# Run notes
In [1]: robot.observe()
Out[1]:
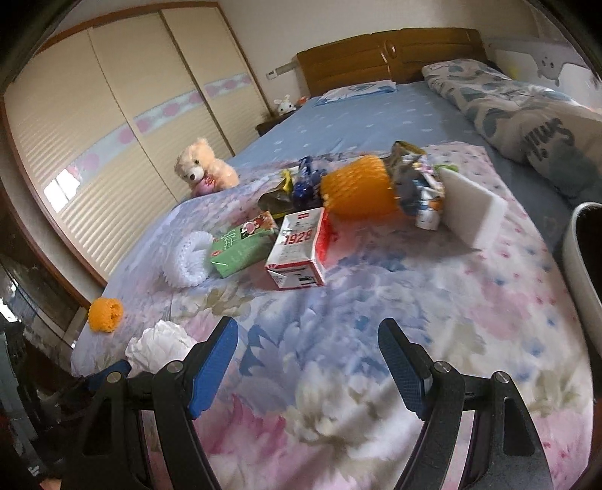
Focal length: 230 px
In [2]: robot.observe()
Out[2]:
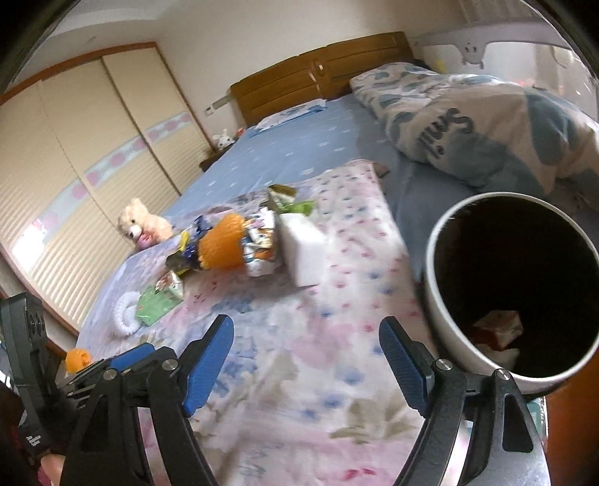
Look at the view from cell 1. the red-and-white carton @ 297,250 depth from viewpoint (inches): 8.2
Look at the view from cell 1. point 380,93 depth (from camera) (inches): 51.5
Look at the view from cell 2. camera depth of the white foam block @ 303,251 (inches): 7.7
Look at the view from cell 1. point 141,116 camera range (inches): 42.4
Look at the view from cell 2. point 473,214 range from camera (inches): 7.7
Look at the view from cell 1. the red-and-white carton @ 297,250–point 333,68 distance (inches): 89.4
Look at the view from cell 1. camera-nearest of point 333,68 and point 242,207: point 242,207
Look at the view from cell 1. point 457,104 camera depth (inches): 26.3
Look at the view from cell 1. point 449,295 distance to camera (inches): 6.0
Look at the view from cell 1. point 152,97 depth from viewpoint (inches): 43.6
